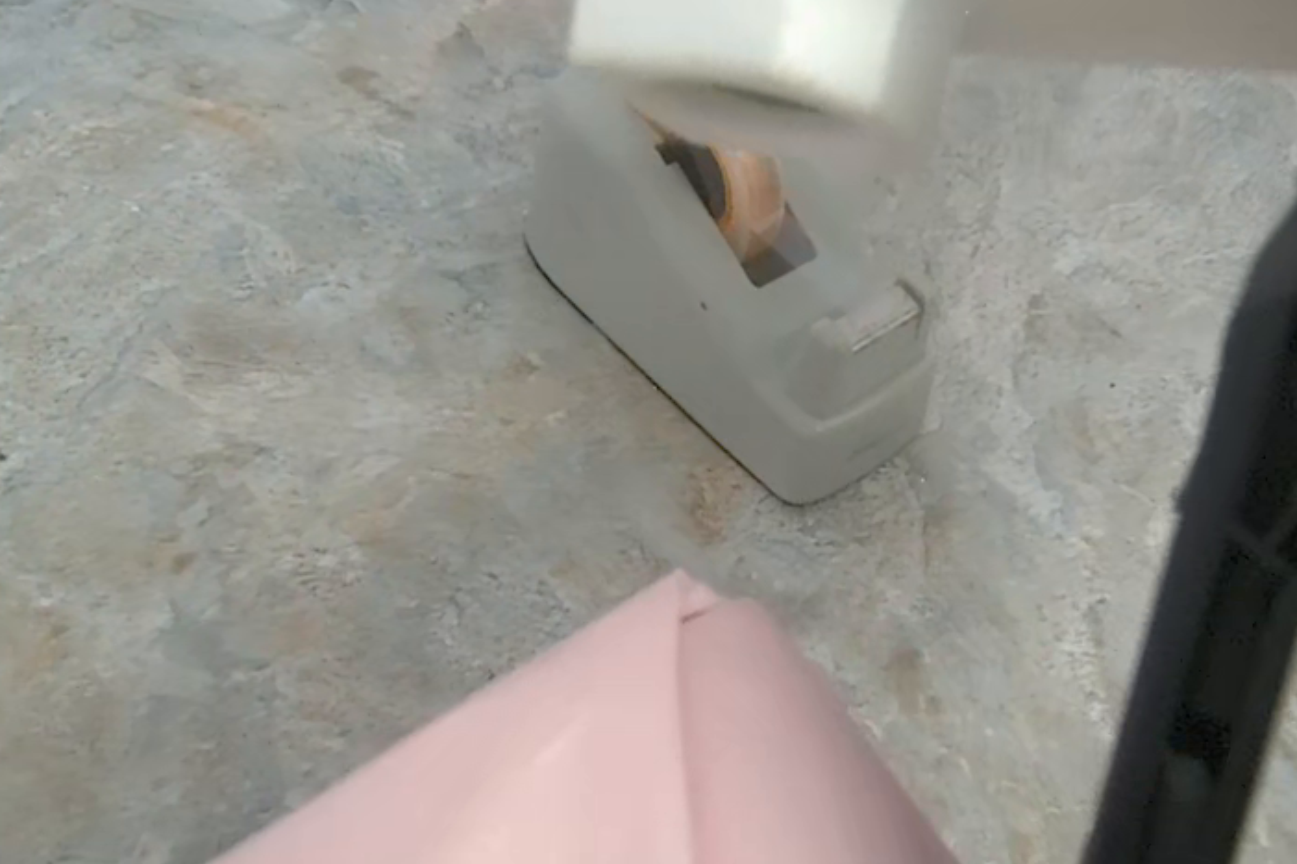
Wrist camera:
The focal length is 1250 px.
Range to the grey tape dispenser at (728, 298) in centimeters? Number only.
30.0
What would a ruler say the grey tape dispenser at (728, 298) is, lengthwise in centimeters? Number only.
12.0
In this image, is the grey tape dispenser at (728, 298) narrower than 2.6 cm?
no
